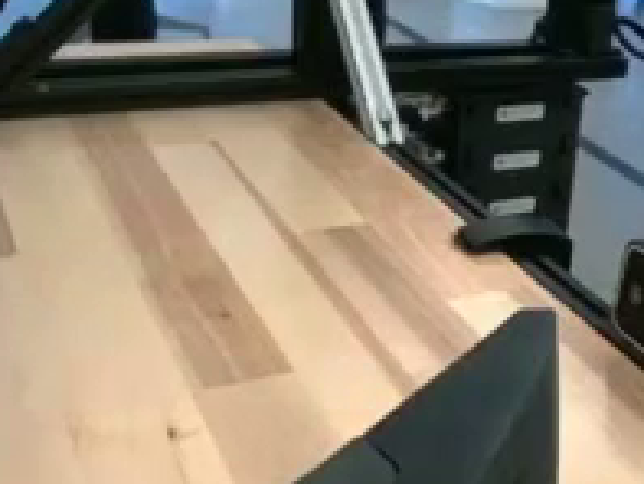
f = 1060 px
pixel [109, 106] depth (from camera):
78.9 centimetres
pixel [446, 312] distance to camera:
51.7 centimetres
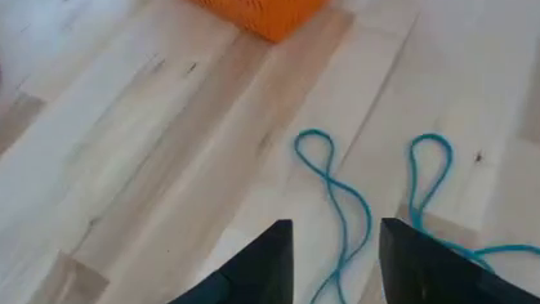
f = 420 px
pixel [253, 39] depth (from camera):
33.7 centimetres
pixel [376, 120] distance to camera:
27.8 centimetres
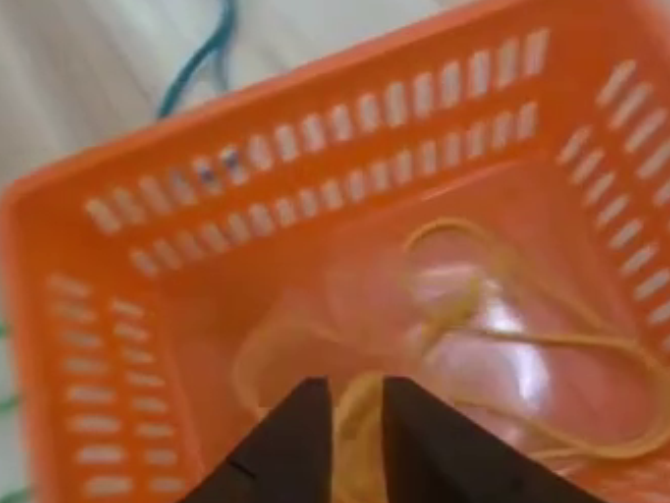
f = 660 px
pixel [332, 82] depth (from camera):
15.4 centimetres
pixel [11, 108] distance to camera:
23.2 centimetres
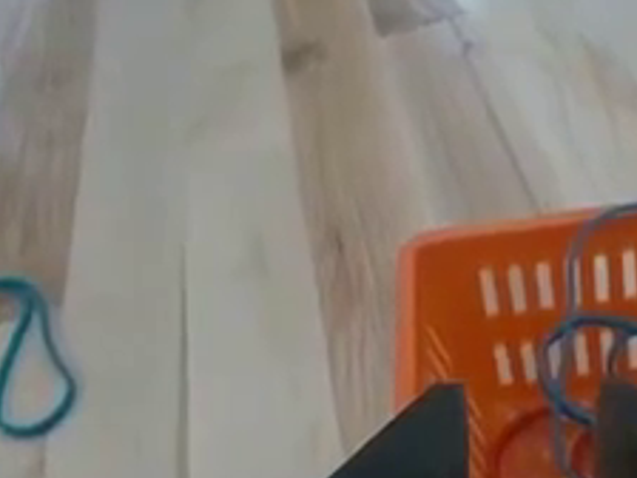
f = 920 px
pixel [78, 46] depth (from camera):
46.6 centimetres
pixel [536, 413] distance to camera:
24.2 centimetres
